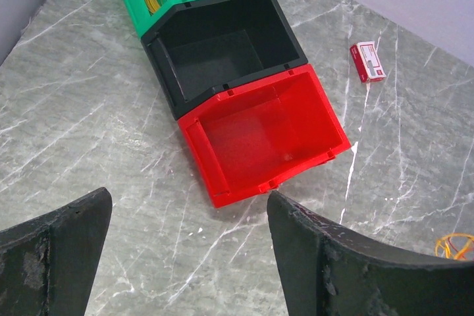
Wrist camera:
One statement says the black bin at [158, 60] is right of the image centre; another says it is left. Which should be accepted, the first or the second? the second
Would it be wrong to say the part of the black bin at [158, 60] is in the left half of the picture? no
